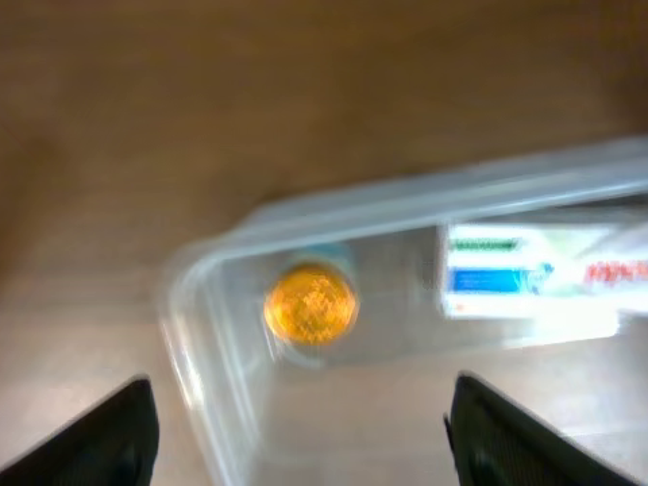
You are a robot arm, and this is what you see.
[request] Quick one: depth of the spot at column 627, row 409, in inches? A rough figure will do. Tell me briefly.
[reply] 11in from the camera.
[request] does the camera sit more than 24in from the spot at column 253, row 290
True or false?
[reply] False
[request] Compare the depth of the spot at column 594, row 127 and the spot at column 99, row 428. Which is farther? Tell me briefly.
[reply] Farther: the spot at column 594, row 127
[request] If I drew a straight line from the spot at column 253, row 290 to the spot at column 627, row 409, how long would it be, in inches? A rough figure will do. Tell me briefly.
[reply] About 10in, straight-line.
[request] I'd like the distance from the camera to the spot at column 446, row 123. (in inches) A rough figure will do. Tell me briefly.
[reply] It's about 9in away.
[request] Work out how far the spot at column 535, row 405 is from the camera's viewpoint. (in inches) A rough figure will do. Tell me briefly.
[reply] Estimated at 11in.
